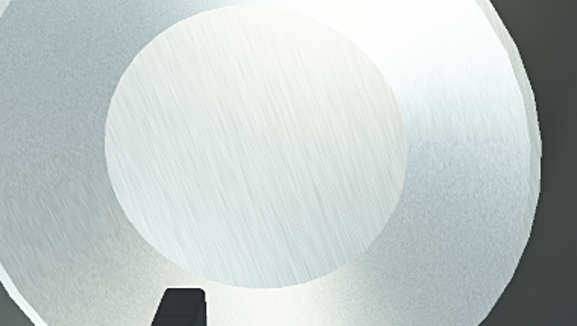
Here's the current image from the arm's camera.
Not the pixel distance, the real one: how far is the plate at (251, 141) from the point at (559, 100)? Roughly is fine. 9 centimeters.
the depth at the plate at (251, 141)? Roughly is fine. 23 centimeters.
how far the point at (237, 297) from the point at (269, 187)
Roughly is fine. 4 centimeters.
Where along the depth axis is the point at (472, 131), counting from the camera? Roughly is fine. 22 centimeters.
Given the point at (32, 0) and the point at (269, 187), return the one farther from the camera. The point at (269, 187).
From the camera, how far is the point at (70, 61)? Roughly is fine. 22 centimeters.
